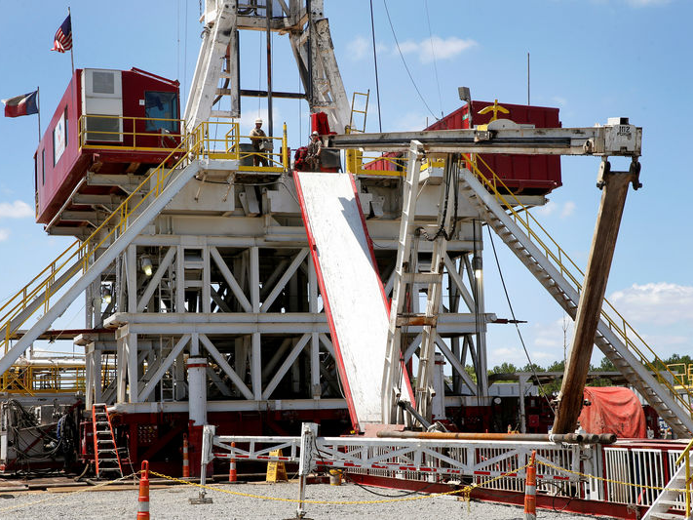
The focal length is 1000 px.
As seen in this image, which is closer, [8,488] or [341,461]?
[341,461]

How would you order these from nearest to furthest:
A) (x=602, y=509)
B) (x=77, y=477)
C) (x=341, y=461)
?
1. (x=602, y=509)
2. (x=341, y=461)
3. (x=77, y=477)

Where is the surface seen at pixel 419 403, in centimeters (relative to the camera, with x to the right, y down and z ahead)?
(150, 294, 2061)

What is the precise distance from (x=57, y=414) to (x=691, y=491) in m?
24.7

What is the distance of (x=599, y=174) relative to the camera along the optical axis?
1498cm

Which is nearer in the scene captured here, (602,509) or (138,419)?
(602,509)

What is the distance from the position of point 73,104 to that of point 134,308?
5850 mm

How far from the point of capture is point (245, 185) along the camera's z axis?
92.1 feet

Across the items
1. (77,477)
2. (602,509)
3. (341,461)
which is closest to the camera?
(602,509)

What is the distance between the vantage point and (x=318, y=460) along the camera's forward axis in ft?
56.6

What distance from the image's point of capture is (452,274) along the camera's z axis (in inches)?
1171

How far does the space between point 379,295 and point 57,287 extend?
9453 mm

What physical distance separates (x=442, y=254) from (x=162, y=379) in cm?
1013

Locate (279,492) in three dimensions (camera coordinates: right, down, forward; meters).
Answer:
(-1.35, 4.67, 20.19)

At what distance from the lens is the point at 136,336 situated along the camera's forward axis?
26507 mm

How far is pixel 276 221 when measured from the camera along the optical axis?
28.3 metres

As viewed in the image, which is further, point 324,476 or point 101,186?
point 101,186

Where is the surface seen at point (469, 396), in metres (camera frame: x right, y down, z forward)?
(3.53, 3.92, 28.85)

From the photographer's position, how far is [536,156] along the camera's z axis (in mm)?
29449

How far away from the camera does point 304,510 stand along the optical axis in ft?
50.4

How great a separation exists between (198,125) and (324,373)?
898cm

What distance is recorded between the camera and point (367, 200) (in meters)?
28.4

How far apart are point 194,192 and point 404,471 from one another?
11073 mm
